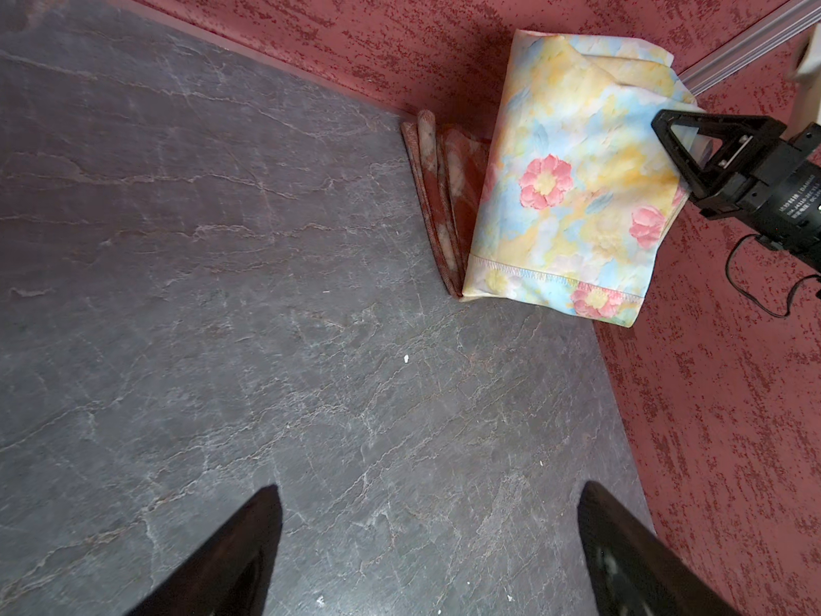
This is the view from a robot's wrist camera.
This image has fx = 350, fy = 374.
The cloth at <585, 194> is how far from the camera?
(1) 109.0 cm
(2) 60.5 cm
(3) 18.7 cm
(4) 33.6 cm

(4)

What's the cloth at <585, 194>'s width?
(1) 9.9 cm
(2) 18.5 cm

(2)

